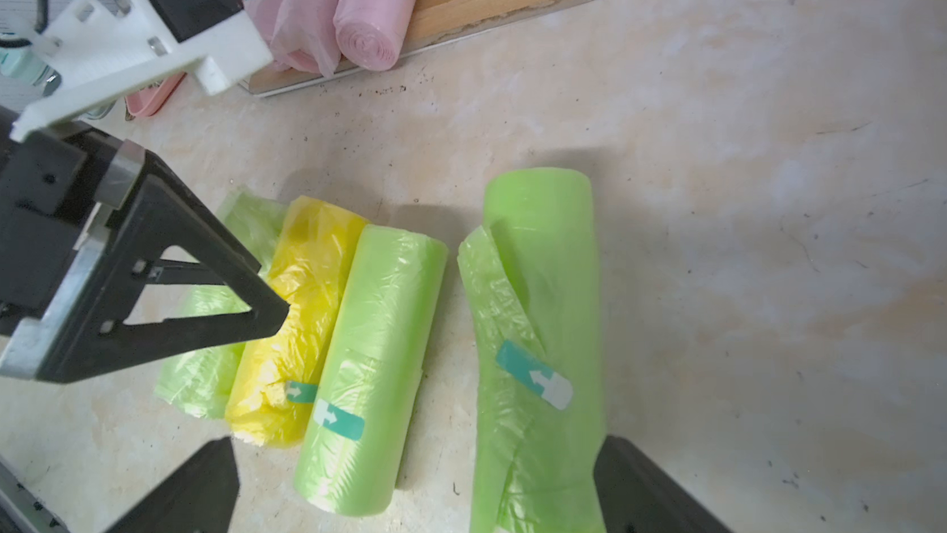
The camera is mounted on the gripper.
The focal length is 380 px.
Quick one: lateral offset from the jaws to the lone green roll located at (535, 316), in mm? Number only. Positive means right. 43
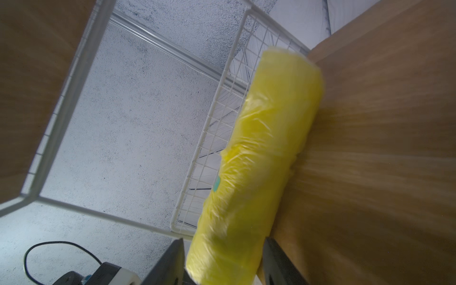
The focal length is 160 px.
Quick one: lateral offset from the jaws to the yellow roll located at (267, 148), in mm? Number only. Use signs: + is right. 25
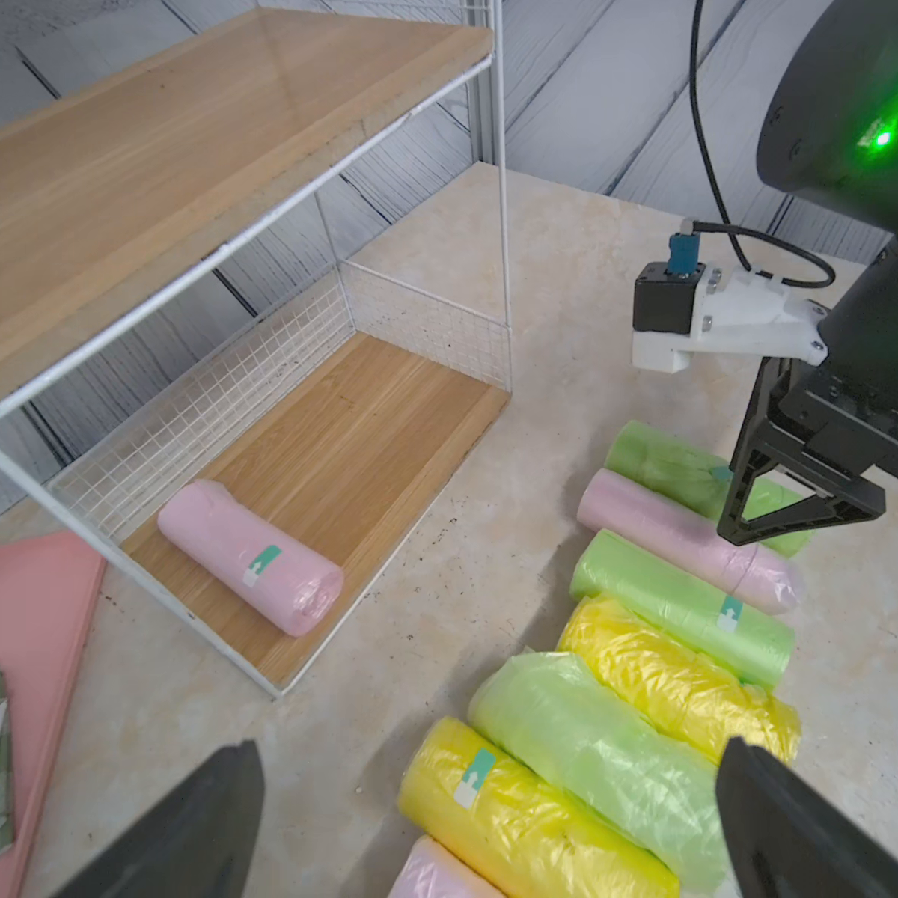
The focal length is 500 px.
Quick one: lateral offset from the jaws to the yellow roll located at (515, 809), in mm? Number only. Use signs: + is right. 20
